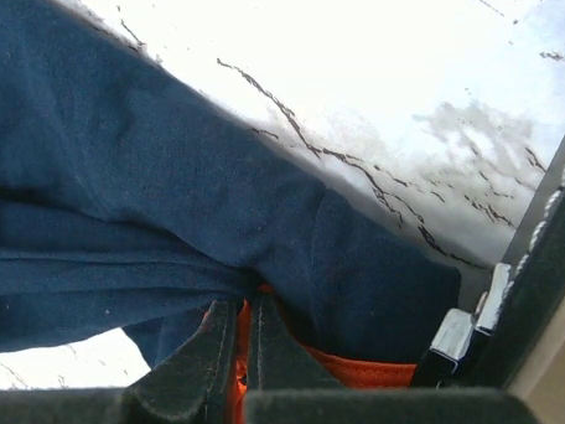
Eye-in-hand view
Is pixel column 62, row 53 nearer to the point the photo was taken from than pixel column 378, row 417? Return a boolean.
False
What depth would a depth sensor at the camera report for the underwear at column 118, row 187?
Approx. 14.0 centimetres.
I'd like the distance from the camera to pixel column 403, row 108.
Approx. 11.1 centimetres.
From the camera, how far is pixel column 294, row 362?
Approx. 8.8 centimetres.
How far from the camera would you say pixel column 8, row 67 is?
Approx. 15.0 centimetres.
Find which of pixel column 542, row 17 and pixel column 271, row 177 lies farther from the camera.
Pixel column 271, row 177.
Pixel column 271, row 177 and the underwear at column 118, row 187: distance?
Approx. 4.7 centimetres.
What is the distance between pixel column 294, row 362 and pixel column 378, row 417, measured point to point?
Approx. 5.8 centimetres.
